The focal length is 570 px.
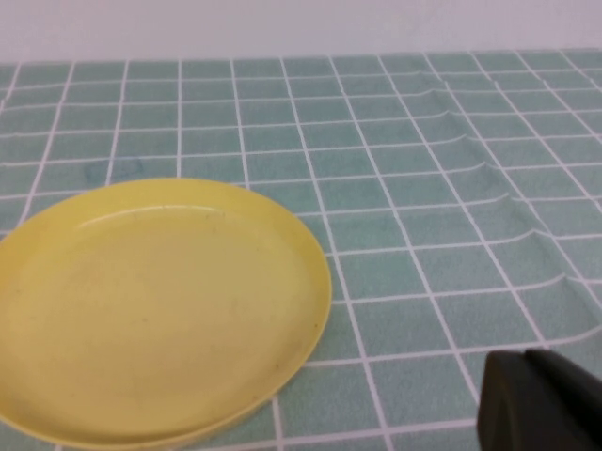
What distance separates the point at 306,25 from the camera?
503 millimetres

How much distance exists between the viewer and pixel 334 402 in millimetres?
261

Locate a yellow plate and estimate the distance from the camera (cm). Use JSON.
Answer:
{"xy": [154, 304], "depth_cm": 30.0}

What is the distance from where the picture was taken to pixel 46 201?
35.8 cm

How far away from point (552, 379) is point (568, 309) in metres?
0.24

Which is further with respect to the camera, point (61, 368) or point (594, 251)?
point (594, 251)

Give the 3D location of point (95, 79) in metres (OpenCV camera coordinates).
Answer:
(-0.164, -0.127, 0.475)

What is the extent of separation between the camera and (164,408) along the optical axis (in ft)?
0.84

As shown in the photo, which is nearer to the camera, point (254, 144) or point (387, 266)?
point (387, 266)

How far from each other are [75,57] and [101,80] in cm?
4.3

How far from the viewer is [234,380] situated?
0.27 metres

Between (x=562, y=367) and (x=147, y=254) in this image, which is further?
(x=147, y=254)

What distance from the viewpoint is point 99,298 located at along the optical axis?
30.2 cm

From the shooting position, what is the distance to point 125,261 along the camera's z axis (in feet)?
1.06

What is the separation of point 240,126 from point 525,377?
1.182 feet

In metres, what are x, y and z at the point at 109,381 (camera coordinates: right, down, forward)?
(-0.085, 0.069, 0.265)

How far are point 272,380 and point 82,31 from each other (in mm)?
363

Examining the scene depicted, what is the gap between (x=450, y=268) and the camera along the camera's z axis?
33.0 cm
